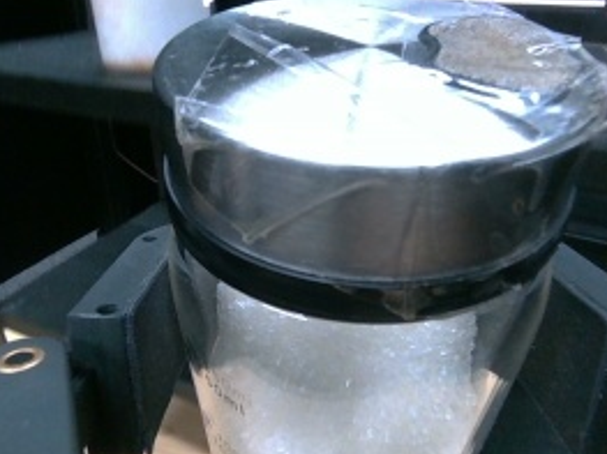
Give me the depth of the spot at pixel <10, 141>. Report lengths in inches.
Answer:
55.2 in
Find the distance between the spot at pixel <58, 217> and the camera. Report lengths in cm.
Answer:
161.8 cm
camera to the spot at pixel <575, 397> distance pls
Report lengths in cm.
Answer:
7.8 cm
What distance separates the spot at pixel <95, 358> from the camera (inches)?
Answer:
2.8 in
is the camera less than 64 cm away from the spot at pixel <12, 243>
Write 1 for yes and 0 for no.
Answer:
0
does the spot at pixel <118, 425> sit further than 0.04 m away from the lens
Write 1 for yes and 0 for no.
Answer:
1
